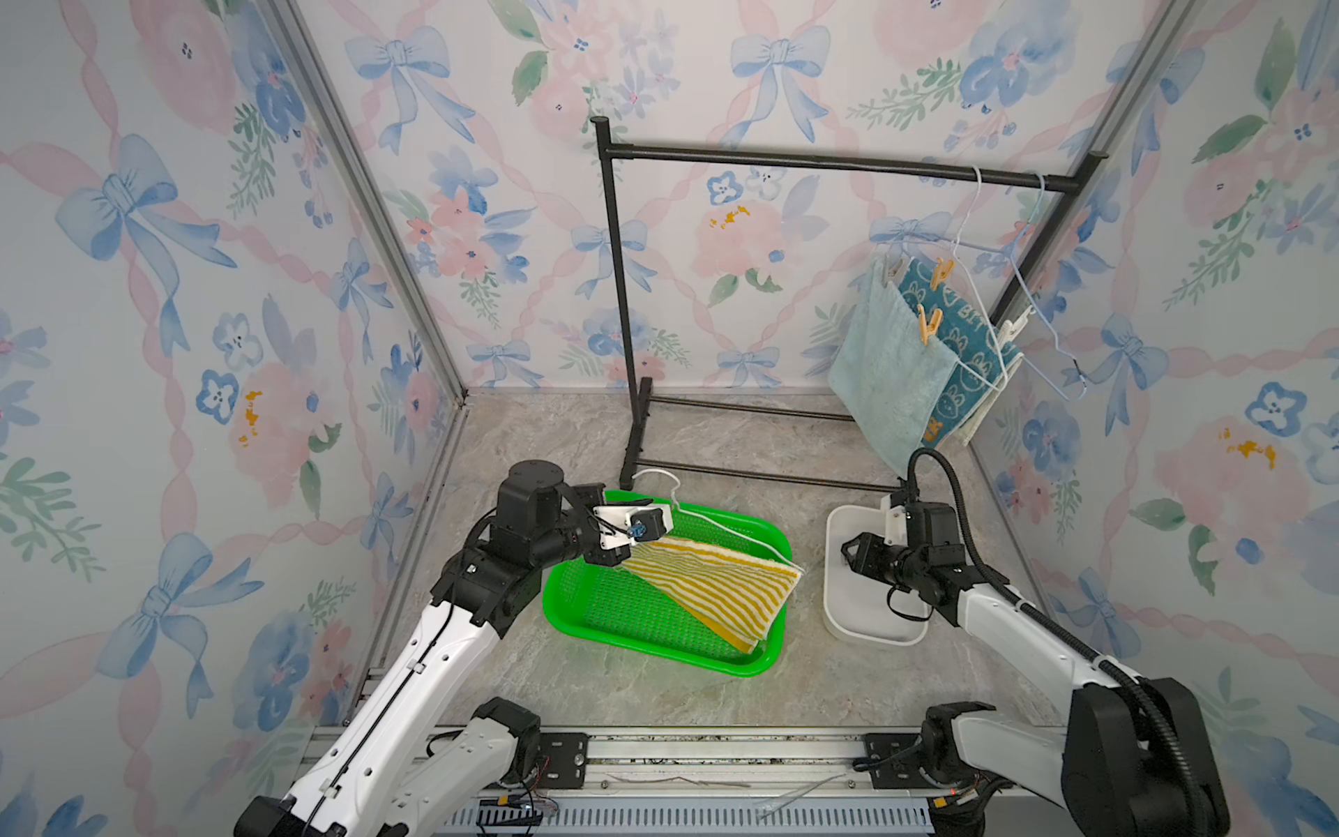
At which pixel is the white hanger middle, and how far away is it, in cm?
(982, 303), 70.2 cm
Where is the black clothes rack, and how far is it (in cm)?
(634, 406), 110.4 cm
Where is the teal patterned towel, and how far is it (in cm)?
(943, 305), 85.3 cm
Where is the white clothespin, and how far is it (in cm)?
(1009, 328), 75.0 cm
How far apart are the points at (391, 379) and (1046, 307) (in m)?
1.252
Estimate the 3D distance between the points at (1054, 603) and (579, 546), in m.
0.897
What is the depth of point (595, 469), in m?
1.097
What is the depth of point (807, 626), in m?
0.888
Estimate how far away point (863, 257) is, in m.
1.008
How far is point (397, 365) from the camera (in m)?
1.028
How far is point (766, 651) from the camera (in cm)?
80.4
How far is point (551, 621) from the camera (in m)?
0.797
